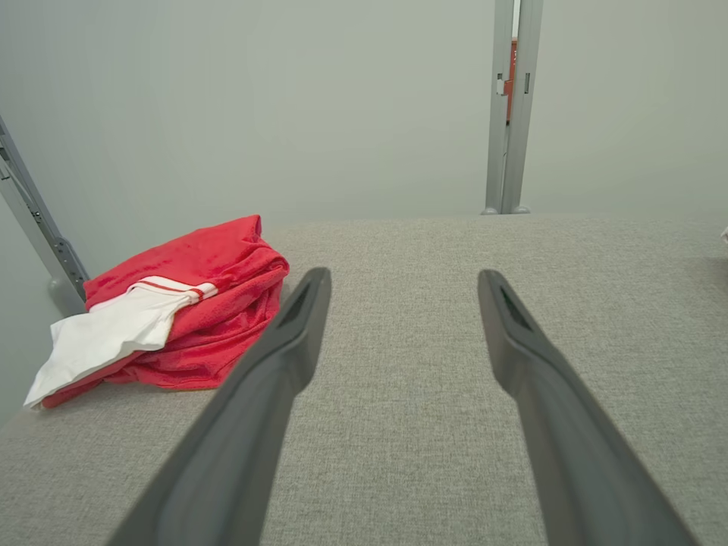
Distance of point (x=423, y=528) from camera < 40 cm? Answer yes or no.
Yes
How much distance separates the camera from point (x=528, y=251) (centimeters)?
The depth is 35.2 cm.
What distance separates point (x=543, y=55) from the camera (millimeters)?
Around 607 mm.
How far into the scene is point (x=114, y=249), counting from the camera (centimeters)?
It's 89.3 cm away.
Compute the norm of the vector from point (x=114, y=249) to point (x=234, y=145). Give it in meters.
Roughly 0.407 m in a straight line.
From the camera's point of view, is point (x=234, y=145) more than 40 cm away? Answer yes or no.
Yes
